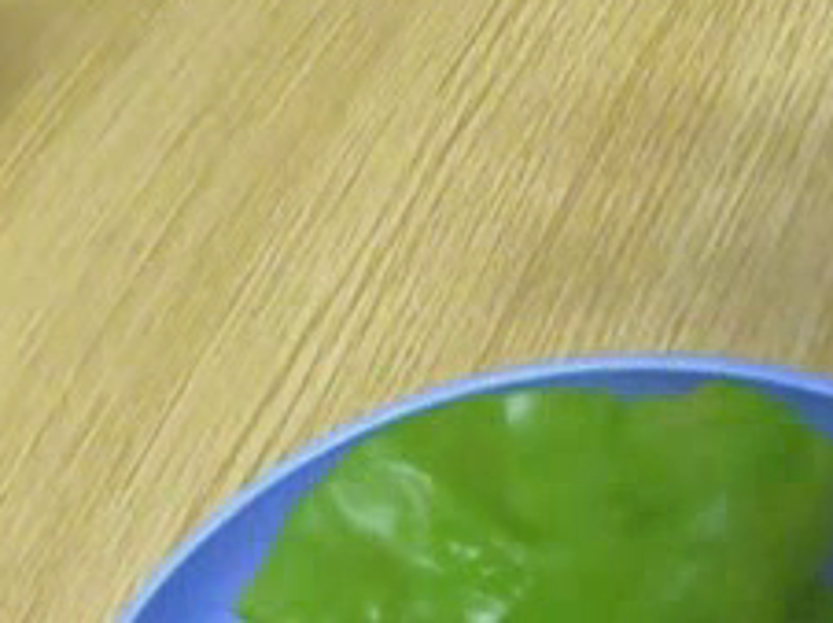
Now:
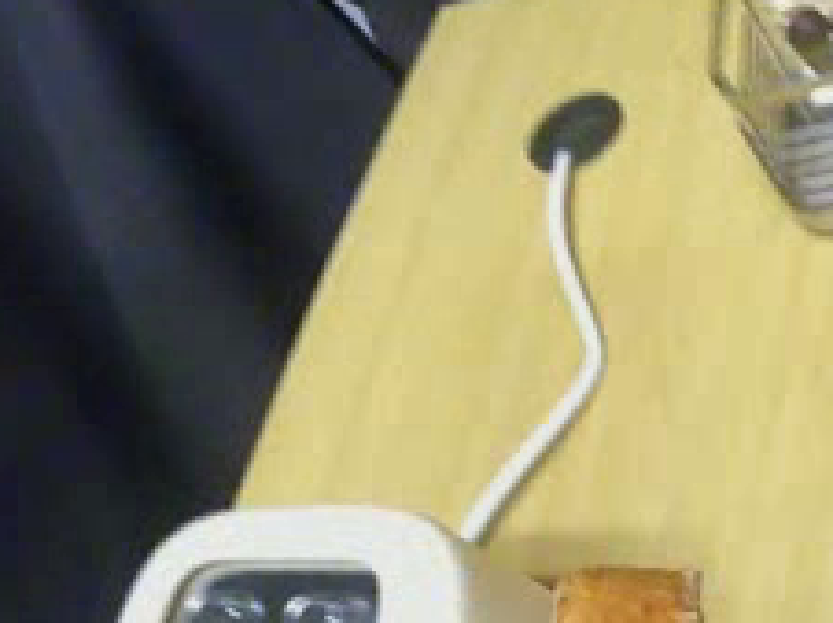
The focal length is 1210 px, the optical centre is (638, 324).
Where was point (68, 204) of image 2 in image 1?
out of view
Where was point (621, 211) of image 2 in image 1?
out of view
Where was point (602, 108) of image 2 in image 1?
out of view
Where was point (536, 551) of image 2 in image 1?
out of view
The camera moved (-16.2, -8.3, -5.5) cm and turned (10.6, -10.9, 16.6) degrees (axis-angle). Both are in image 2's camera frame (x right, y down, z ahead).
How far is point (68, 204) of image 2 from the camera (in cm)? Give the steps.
Same point in image 1: out of view, so can't triangulate
Depth by eye: about 90.6 cm
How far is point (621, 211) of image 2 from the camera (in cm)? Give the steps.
Same point in image 1: out of view, so can't triangulate
Depth by eye: about 57.6 cm
